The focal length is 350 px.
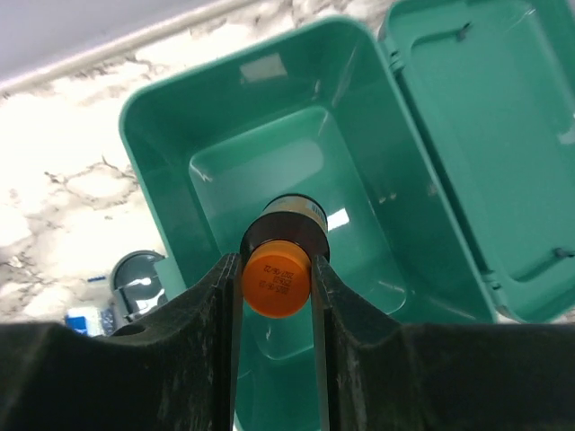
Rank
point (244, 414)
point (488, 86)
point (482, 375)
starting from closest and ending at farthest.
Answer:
point (482, 375), point (244, 414), point (488, 86)

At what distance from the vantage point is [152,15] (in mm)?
323

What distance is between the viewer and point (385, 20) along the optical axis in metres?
0.212

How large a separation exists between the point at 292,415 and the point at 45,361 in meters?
0.213

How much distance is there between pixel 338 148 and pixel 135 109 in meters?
0.181

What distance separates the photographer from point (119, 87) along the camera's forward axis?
0.325 meters

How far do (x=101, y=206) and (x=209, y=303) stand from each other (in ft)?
0.889

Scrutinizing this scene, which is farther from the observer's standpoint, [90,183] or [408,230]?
[90,183]

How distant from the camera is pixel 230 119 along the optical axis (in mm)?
290

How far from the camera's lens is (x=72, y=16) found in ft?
0.953

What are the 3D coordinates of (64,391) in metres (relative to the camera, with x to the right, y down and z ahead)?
(-0.026, 0.020, 0.040)

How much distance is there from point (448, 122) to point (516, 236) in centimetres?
9.0

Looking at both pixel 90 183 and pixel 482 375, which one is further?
pixel 90 183

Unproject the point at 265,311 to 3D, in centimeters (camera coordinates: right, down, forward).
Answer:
(-1.0, 3.7, 13.9)

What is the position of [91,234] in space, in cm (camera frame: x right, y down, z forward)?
(-17.9, 1.5, 31.5)

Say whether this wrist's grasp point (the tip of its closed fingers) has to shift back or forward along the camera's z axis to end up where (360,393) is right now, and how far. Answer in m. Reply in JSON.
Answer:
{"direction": "back", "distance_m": 0.094}

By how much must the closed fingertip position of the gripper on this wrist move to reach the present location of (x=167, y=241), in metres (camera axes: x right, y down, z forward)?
(-0.061, -0.007, 0.043)

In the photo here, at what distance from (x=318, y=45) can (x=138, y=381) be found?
22.6cm

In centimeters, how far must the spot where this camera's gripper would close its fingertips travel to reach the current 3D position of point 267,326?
17.9

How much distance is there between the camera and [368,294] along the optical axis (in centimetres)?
31.5

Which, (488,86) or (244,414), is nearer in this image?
(244,414)

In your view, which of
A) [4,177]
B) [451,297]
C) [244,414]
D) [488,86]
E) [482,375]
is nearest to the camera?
[482,375]

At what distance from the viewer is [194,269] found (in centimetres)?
22.1

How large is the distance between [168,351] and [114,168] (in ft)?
0.984

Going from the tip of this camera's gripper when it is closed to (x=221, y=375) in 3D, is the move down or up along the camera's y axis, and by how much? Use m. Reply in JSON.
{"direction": "down", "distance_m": 0.028}

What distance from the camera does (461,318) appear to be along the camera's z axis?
0.734 ft

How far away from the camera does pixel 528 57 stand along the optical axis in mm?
266
